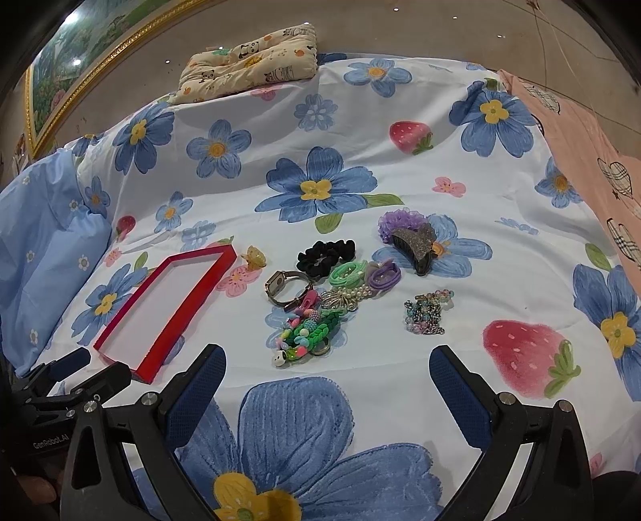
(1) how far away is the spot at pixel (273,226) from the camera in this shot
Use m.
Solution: I'd estimate 0.474 metres.
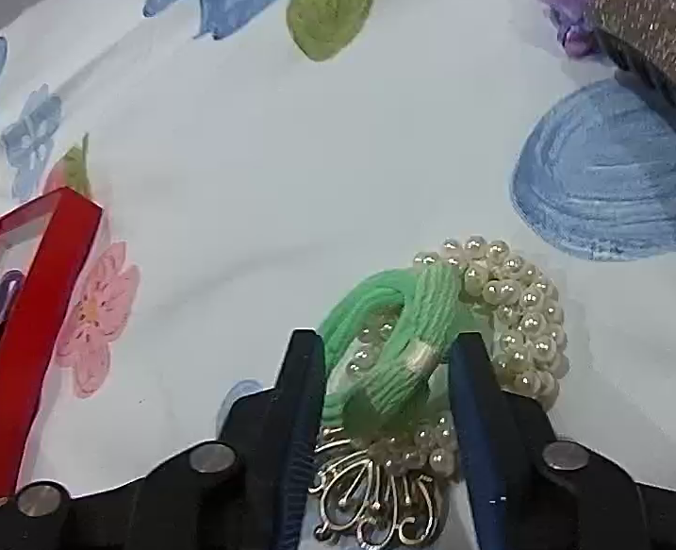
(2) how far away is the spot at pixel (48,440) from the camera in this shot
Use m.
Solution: I'd estimate 0.260 metres.
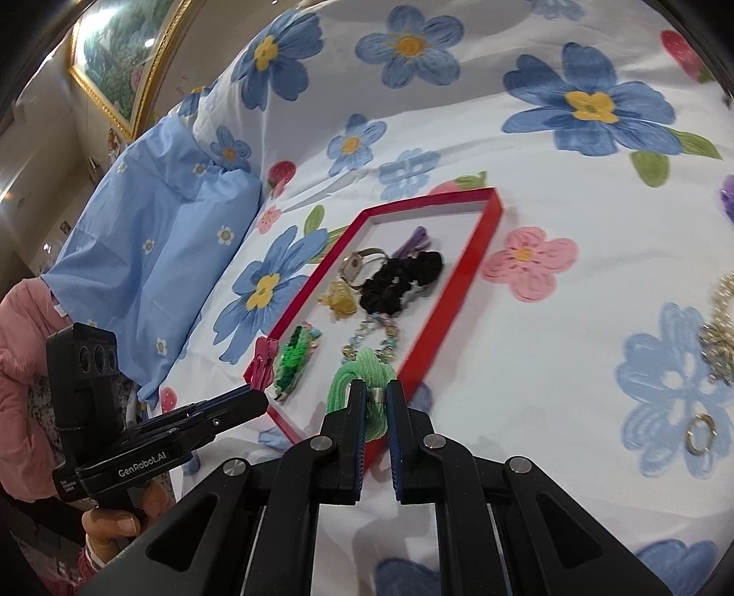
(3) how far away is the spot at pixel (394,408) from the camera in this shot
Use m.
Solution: I'd estimate 0.099 metres.
